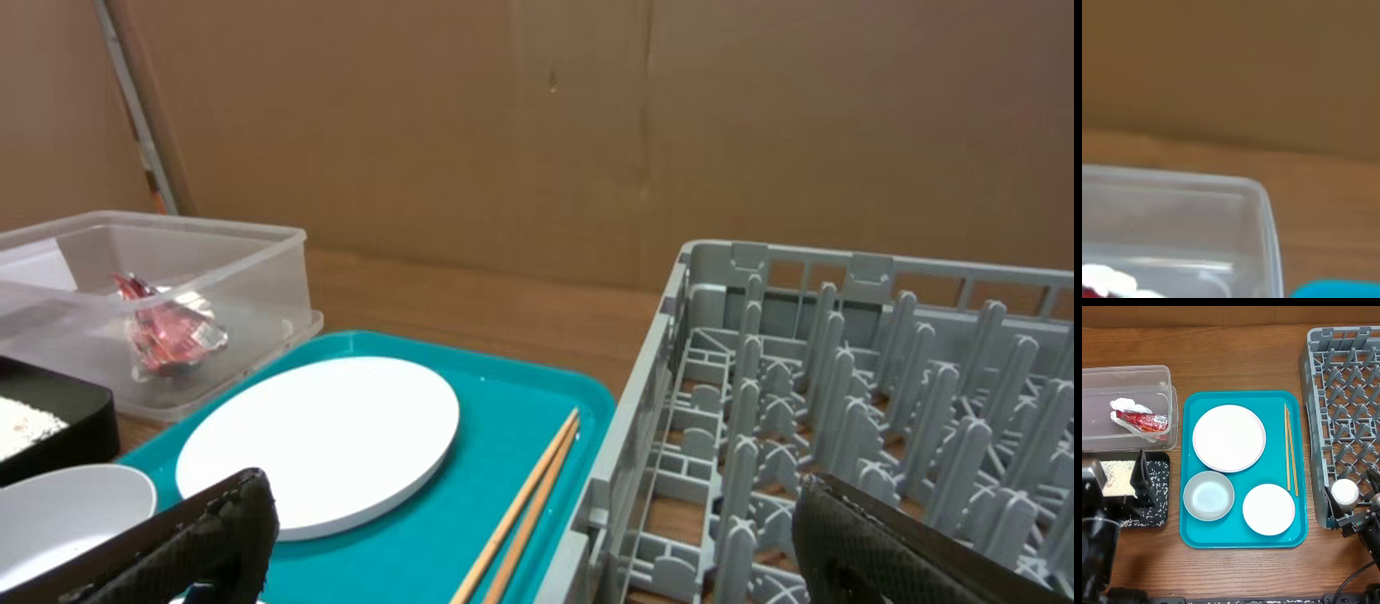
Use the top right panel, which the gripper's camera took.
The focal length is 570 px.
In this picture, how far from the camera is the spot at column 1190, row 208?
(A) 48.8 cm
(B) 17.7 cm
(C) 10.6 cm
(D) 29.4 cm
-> A
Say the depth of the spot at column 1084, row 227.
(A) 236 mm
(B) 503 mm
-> B
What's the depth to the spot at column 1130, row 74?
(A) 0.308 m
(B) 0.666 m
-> B
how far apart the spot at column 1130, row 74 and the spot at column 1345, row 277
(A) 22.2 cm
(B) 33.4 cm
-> B
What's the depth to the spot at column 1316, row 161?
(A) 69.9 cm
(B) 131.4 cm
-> A
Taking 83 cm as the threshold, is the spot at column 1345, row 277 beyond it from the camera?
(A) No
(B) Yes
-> A
